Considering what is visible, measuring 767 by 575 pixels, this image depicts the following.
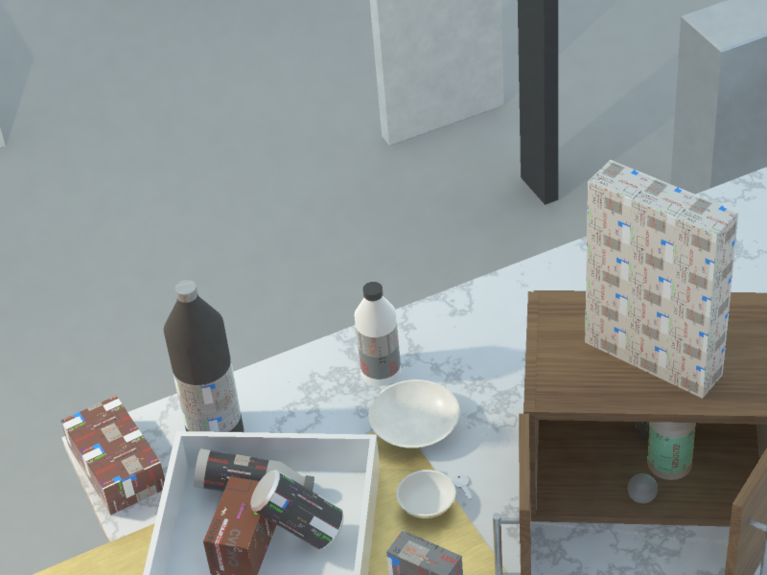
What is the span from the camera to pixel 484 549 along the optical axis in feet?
7.856

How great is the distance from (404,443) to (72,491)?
4.634 ft

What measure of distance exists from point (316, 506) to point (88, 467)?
1.205ft

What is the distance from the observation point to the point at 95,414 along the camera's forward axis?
256.0cm

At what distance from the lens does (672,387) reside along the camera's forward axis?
2.281 m

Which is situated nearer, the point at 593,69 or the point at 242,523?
the point at 242,523

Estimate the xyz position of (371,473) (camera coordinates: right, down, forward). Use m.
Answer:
(-0.017, 0.268, 2.414)

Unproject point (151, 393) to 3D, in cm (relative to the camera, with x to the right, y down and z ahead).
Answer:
(-54.3, 24.9, 393.9)

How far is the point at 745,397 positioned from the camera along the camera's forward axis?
2259 millimetres

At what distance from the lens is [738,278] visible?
276.6cm

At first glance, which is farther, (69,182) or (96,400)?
(69,182)

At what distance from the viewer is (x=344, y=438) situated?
2467 mm

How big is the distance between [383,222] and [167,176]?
629 mm

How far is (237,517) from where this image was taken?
2.366m

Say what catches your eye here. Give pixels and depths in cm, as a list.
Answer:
- bowl (426,494): 247.1 cm

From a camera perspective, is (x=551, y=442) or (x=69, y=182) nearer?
(x=551, y=442)

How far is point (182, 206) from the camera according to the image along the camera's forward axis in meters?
4.430

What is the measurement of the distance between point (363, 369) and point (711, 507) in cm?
58.3
